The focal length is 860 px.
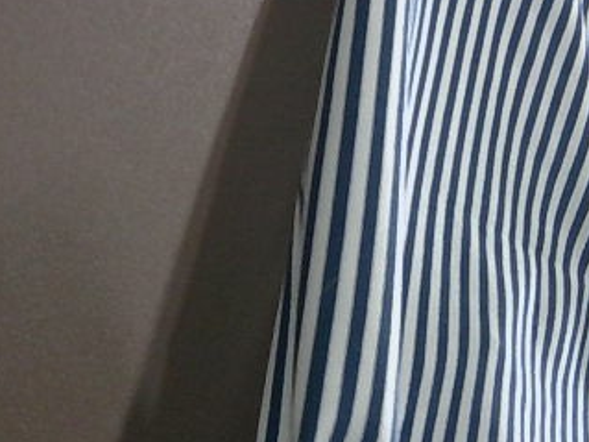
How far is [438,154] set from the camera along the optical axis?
22.4 cm

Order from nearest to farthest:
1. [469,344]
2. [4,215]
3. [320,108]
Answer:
[4,215] < [320,108] < [469,344]

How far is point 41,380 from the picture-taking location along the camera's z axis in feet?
0.53

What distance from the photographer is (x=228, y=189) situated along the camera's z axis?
0.19 meters

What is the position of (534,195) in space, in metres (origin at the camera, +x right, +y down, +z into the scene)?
(0.067, -0.007, 0.242)

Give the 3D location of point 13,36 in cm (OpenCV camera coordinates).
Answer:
(-5.3, -3.5, 16.2)

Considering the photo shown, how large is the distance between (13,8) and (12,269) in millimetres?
50

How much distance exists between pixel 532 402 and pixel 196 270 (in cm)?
10.4

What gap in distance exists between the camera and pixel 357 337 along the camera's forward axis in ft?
0.54

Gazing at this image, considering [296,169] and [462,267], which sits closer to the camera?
[296,169]

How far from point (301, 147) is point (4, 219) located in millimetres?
71

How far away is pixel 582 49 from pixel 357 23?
0.10 m

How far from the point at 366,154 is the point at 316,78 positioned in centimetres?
3.6

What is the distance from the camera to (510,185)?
0.779ft

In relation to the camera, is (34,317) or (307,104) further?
(307,104)

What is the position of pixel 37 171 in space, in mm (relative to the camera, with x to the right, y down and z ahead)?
(-49, -10, 164)

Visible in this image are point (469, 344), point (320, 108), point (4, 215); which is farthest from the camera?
point (469, 344)

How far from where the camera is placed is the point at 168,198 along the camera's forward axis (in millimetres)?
180

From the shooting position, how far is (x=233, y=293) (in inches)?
7.42

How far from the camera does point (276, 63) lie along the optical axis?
0.20 meters

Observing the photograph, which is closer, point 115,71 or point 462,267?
point 115,71

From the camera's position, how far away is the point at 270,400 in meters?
0.19

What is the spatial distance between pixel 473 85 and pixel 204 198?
88 millimetres
